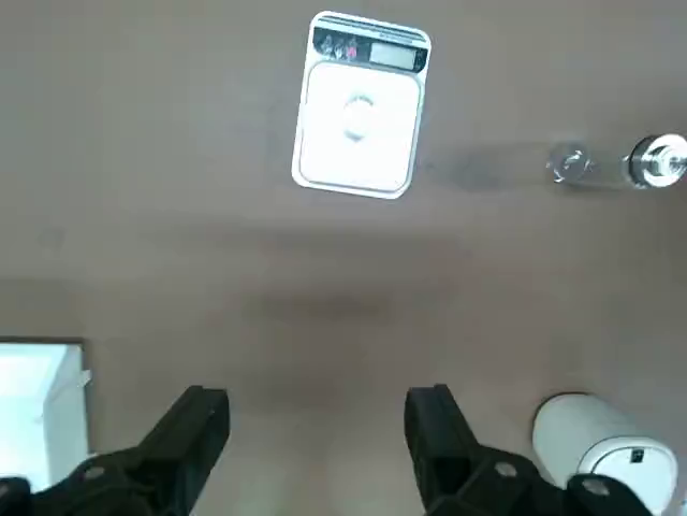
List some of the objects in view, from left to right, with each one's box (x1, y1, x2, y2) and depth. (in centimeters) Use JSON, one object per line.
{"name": "white digital scale", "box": [292, 12, 430, 199], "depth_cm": 49.9}
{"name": "white cylindrical container", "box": [532, 395, 677, 515], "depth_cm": 57.6}
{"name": "clear glass bottle", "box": [546, 134, 687, 189], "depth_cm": 40.6}

